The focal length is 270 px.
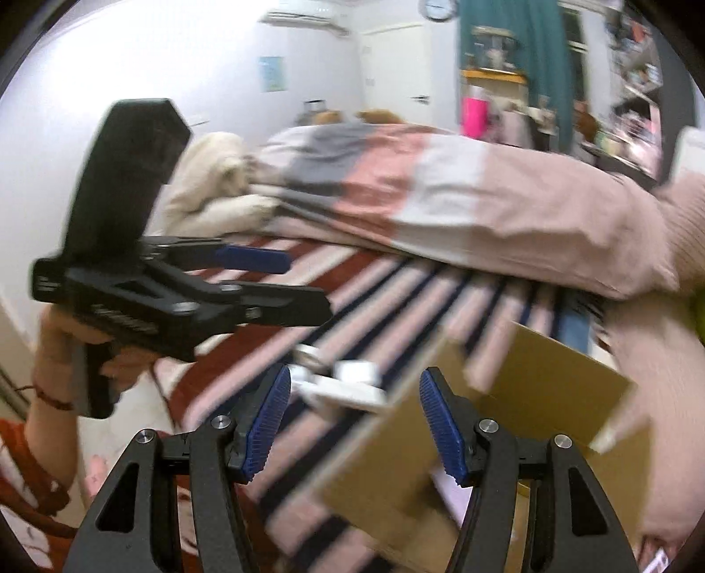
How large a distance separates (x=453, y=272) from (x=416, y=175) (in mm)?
229

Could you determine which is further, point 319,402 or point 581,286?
point 581,286

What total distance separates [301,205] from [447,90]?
2.729 m

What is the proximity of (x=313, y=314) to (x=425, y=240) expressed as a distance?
44.5cm

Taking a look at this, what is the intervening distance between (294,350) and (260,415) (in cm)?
33.1

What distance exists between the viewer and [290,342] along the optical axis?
414mm

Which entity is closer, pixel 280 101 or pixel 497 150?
pixel 497 150

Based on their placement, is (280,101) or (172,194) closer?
(172,194)

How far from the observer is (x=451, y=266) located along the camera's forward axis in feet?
1.846

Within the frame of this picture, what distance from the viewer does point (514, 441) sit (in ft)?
0.205

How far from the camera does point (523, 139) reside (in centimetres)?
139.3

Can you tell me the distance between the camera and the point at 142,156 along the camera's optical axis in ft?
0.330

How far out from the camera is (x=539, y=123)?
1.644 metres

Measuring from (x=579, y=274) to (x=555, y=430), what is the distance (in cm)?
33.6

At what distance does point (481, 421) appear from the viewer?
0.075 metres

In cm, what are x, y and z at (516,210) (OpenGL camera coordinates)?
(30.4, 14.6, -43.0)

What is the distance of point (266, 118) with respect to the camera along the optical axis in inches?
84.59

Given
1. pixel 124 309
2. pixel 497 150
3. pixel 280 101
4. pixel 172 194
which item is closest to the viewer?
pixel 124 309

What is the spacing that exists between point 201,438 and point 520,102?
2.947 meters

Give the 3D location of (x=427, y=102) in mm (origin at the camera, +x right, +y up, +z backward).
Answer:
(841, 2087, -2488)

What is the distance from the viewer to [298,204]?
690 millimetres

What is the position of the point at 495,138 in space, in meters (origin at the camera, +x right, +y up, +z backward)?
(1.288, 1.358, -1.968)

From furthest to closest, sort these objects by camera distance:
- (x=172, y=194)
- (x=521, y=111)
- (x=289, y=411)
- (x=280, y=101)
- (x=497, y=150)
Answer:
(x=280, y=101) → (x=521, y=111) → (x=172, y=194) → (x=497, y=150) → (x=289, y=411)
